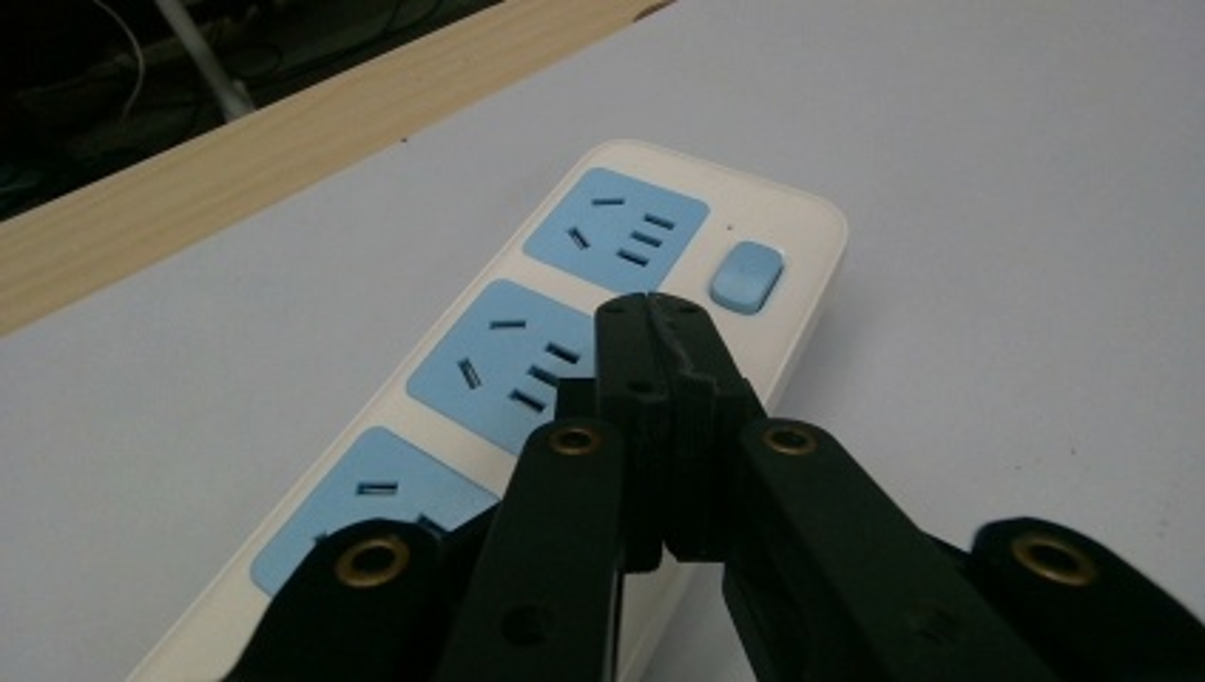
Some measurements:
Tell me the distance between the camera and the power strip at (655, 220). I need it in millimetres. 150 mm
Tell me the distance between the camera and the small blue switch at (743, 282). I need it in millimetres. 134 mm
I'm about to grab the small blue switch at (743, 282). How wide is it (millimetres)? 12 mm
